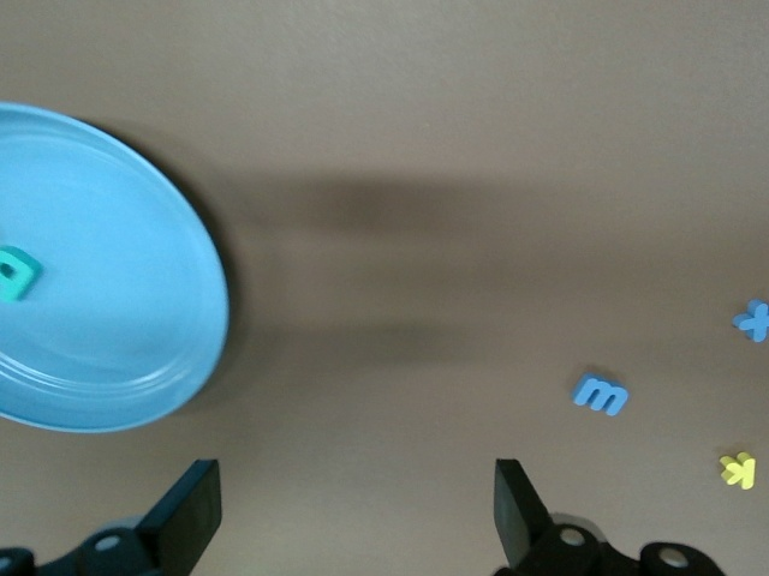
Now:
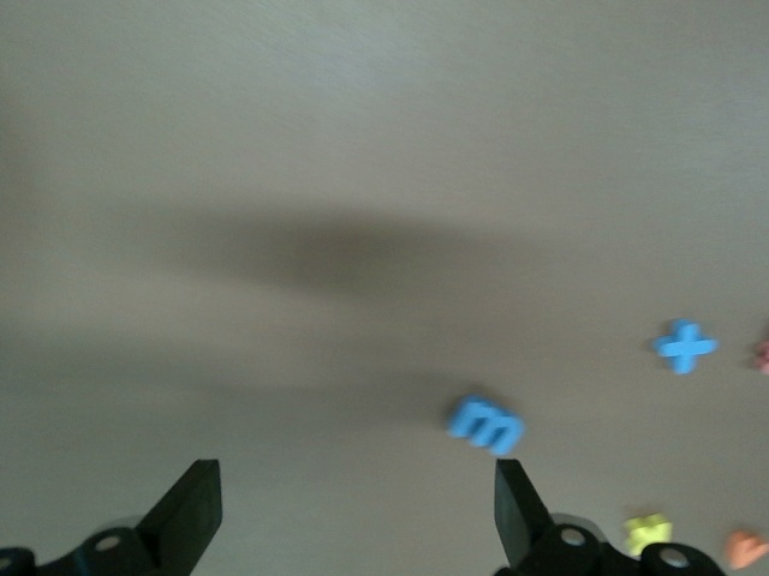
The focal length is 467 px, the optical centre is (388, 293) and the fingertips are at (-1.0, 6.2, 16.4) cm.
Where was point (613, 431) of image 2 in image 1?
[702, 390]
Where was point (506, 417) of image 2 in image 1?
[614, 387]
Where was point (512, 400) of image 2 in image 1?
[618, 373]
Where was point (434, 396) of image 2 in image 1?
[557, 373]
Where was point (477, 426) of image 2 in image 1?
[594, 396]
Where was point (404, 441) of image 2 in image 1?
[539, 410]
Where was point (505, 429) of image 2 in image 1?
[614, 396]
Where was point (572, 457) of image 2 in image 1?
[670, 412]
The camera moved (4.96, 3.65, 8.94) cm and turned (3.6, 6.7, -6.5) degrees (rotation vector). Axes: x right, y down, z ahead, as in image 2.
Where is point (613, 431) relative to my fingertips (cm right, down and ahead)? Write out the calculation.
In image 1: (702, 390)
Lens distortion: small, but there's too little parallax to triangulate reliably
Estimated depth ≈ 26.7 cm
Right of the camera ≈ 13.0 cm
Down from the camera ≈ 8.0 cm
From the fingertips = (right, down, depth) - fingertips = (13.0, 8.0, 26.7) - (-1.0, 6.2, 16.4) = (14.0, 1.8, 10.3) cm
If I closed now, would that point be between the fingertips? no
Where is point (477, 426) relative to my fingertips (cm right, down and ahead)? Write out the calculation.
In image 1: (594, 396)
Lens distortion: small
Corrected for the turn = (594, 396) rotated by (-3.6, -6.7, 6.5) degrees = (521, 441)
Disparity in x = 521 - 477 = 44 px
Pixels from centre = 521 - 388 = 133 px
Depth = (focal length × move right - pixels from centre × move ahead) / disparity = (467 × 4.96 - 133 × 8.94) / 44 = (2316.32 - 1189.02) / 44 = 1127.3 / 44 = 25.6 cm
Right of the camera = (x - centre x) × depth / focal length = (477 - 388) × 25.6 / 467 = 4.9 cm
Down from the camera = (y - centre y) × depth / focal length = (426 - 293) × 25.6 / 467 = 7.3 cm
From the fingertips = (right, down, depth) - fingertips = (4.9, 7.3, 25.6) - (-1.0, 6.2, 16.4) = (5.9, 1.1, 9.2) cm
If I closed now, would that point be between the fingertips? no
